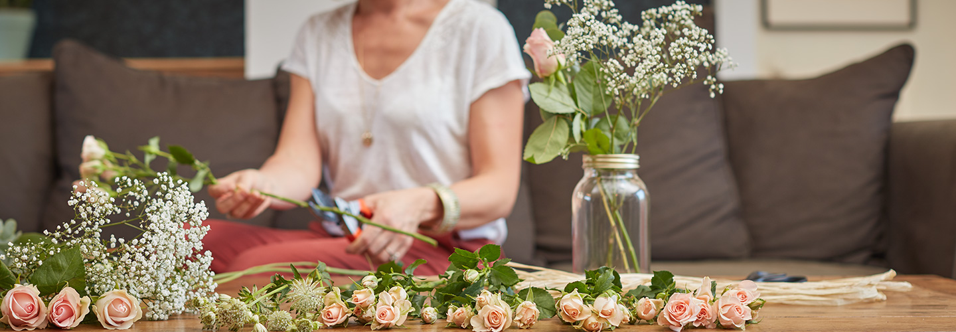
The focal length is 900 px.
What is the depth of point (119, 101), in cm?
220.2
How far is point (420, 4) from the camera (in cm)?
186.5
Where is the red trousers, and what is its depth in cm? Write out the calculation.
Pixel: (312, 248)
Endpoints: (203, 245), (490, 242)
Apparent span = sqrt((490 - 203)^2 + (245 - 242)^2) = 287 px
Actual span: about 53.7 cm
Distance = focal length * actual span / apparent span = 900 * 53.7 / 287 = 168.4 cm
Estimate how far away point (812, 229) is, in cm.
209.8
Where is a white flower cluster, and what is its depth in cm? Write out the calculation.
Pixel: (143, 255)
Endpoints: (10, 248), (211, 255)
Apparent span = sqrt((211 - 10)^2 + (255 - 248)^2) = 201 px
Actual span: about 22.5 cm
Distance = focal length * actual span / apparent span = 900 * 22.5 / 201 = 100.7 cm
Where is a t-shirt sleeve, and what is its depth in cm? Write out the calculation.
Pixel: (496, 56)
Endpoints: (494, 10), (497, 87)
Apparent span = sqrt((497 - 494)^2 + (87 - 10)^2) = 77 px
Actual span: about 14.9 cm
Distance = focal length * actual span / apparent span = 900 * 14.9 / 77 = 174.2 cm
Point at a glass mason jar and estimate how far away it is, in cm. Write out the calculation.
Pixel: (610, 215)
Endpoints: (609, 154), (612, 267)
Apparent span = sqrt((612 - 609)^2 + (267 - 154)^2) = 113 px
Actual span: about 14.9 cm
Distance = focal length * actual span / apparent span = 900 * 14.9 / 113 = 118.7 cm
